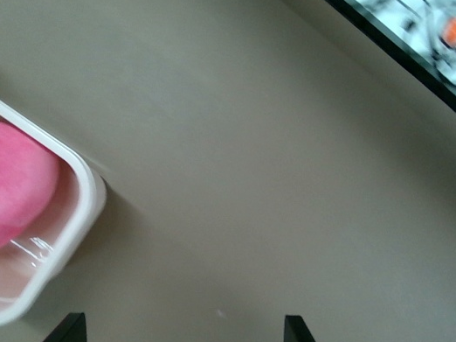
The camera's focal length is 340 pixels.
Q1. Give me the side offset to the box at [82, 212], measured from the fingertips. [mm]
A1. Left: 131 mm

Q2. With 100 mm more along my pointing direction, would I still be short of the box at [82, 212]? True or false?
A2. True

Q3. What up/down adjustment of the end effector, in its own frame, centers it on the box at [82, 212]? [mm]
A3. Up: 21 mm

